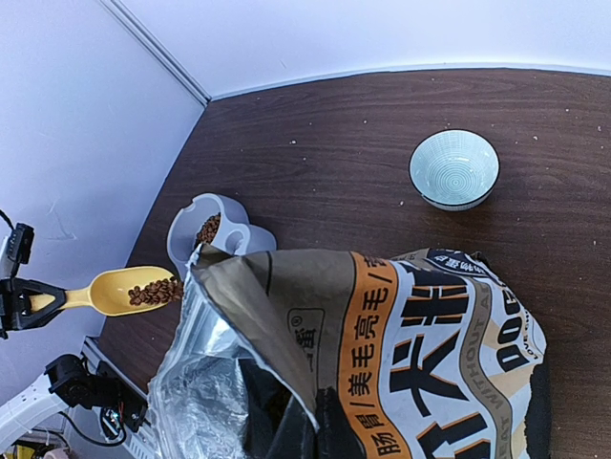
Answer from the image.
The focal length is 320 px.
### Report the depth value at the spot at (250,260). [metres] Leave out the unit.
0.119

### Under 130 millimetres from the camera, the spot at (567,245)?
no

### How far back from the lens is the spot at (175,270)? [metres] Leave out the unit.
0.580

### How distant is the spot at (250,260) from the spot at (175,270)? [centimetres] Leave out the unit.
52.3

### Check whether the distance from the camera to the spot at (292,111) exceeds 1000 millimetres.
no

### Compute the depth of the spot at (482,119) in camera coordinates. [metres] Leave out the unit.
0.429

